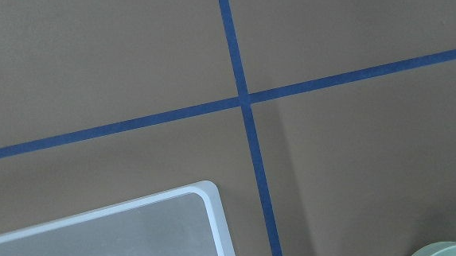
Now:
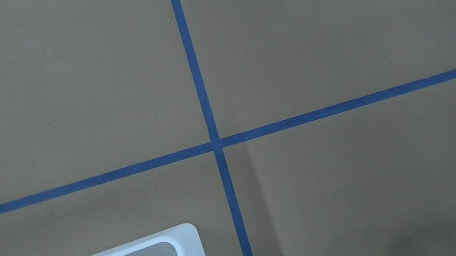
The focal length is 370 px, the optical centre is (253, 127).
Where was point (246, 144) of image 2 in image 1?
[276, 101]
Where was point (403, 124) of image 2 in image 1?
[446, 92]
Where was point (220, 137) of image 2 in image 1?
[249, 92]
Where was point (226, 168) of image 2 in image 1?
[253, 125]
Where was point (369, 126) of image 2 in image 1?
[411, 91]
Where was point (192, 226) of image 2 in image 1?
[213, 184]
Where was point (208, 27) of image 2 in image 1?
out of view
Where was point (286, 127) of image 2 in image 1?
[321, 87]
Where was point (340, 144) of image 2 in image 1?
[377, 109]
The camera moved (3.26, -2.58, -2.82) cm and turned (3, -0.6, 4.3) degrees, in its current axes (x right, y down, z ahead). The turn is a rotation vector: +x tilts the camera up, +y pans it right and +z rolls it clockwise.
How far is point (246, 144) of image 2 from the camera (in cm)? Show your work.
Same point in image 1: (276, 101)
Lens distortion: small
Corrected for the turn = (276, 101) rotated by (-3, 0.6, -4.3) degrees = (279, 119)
Shift in x = 279 - 246 = 33 px
Pixels from centre = 279 - 253 = 26 px
Depth = (focal length · move right - pixels from centre · move ahead) / shift = (370 · 3.26 - 26 · (-2.82)) / 33 = (1206.2 - (-73.32)) / 33 = 1279.52 / 33 = 38.8 cm
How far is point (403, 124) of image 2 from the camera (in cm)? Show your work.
Same point in image 1: (446, 92)
Lens distortion: small
Corrected for the turn = (446, 92) rotated by (-3, 0.6, -4.3) degrees = (448, 97)
Shift in x = 448 - 403 = 45 px
Pixels from centre = 448 - 253 = 195 px
Depth = (focal length · move right - pixels from centre · move ahead) / shift = (370 · 3.26 - 195 · (-2.82)) / 45 = (1206.2 - (-549.9)) / 45 = 1756.1 / 45 = 39.0 cm
